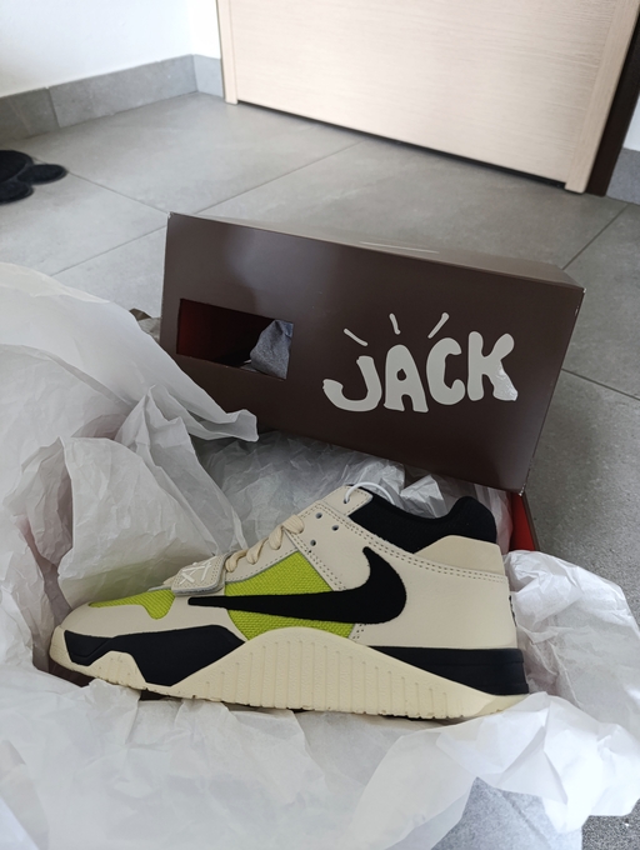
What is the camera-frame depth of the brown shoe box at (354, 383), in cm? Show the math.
Edge pixels: (160, 331), (549, 407)
Physical size across the line of sight ≈ 38.7 cm
Apparent size = sqrt((549 - 160)^2 + (407 - 331)^2) = 396 px
Focal length ≈ 570 px
Depth = focal length * physical size / apparent size = 570 * 38.7 / 396 = 55.7 cm
